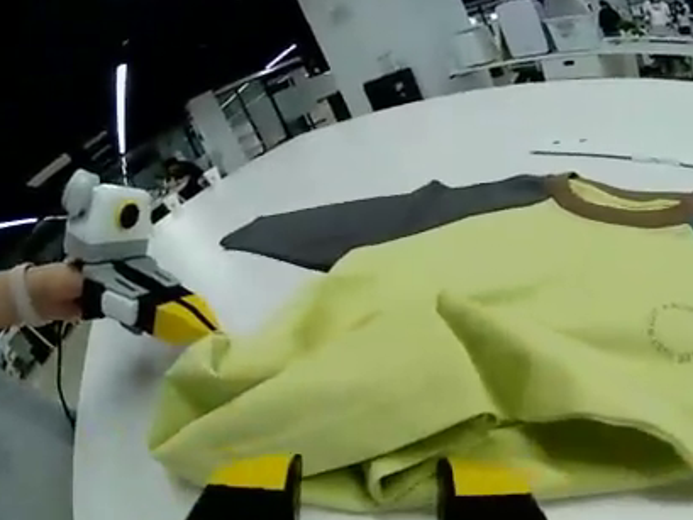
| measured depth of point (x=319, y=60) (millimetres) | 3125 |
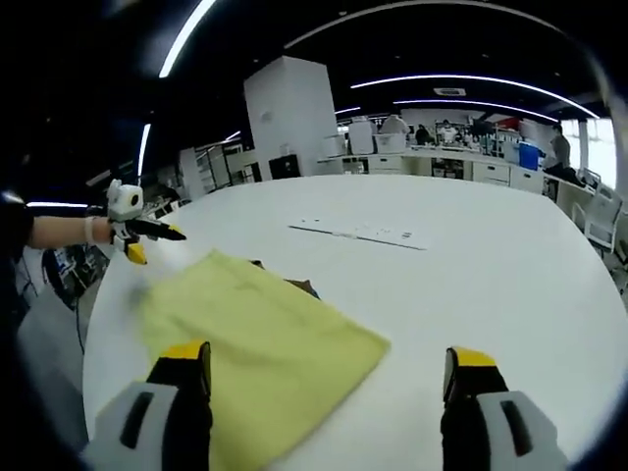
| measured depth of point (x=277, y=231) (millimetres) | 448 |
